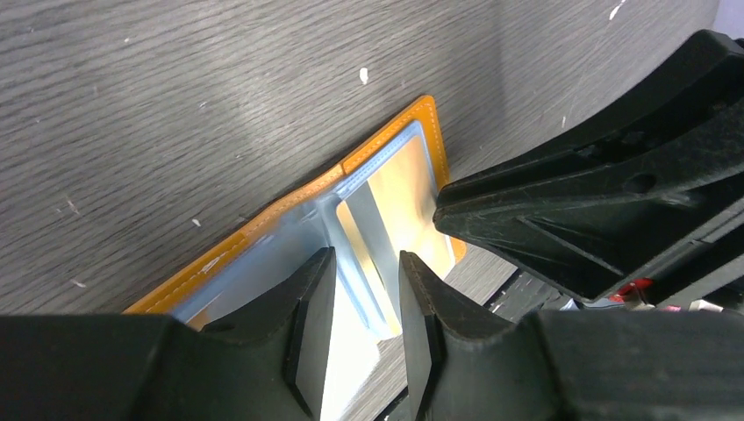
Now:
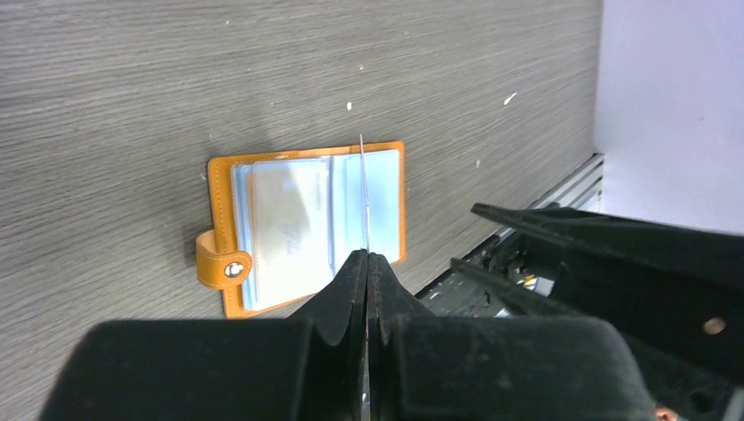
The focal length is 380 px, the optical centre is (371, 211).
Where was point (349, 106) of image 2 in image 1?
[364, 76]
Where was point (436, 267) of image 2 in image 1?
[501, 273]
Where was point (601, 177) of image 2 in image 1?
hidden
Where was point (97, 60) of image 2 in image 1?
out of view
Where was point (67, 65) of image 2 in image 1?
out of view
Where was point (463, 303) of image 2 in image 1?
[531, 302]
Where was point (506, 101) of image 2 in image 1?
[612, 13]
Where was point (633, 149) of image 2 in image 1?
out of view
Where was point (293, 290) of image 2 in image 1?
hidden
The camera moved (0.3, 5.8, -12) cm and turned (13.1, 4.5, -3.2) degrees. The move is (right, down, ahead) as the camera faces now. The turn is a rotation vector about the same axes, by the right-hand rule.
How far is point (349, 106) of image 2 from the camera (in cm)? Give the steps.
In image 1: (364, 76)
Lens distortion: small
Corrected for the turn = (364, 76) rotated by (-13.1, -4.5, 3.2) degrees = (340, 167)
Shift in y = 167 − 106 = 61 px
Pixels from centre = 167 − 211 = -44 px
Depth = (focal length × move down − pixels from centre × move ahead) ÷ shift = (380 × 5.8 − (-44) × (-12)) ÷ 61 = (2204 − 528) ÷ 61 = 1676 ÷ 61 = 27.5 cm
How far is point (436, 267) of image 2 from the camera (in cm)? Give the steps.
In image 1: (501, 273)
Lens distortion: small
Corrected for the turn = (501, 273) rotated by (-13.1, -4.5, 3.2) degrees = (470, 372)
Shift in y = 372 − 267 = 105 px
Pixels from centre = 372 − 211 = 161 px
Depth = (focal length × move down − pixels from centre × move ahead) ÷ shift = (380 × 5.8 − 161 × (-12)) ÷ 105 = (2204 − (-1932)) ÷ 105 = 4136 ÷ 105 = 39.4 cm
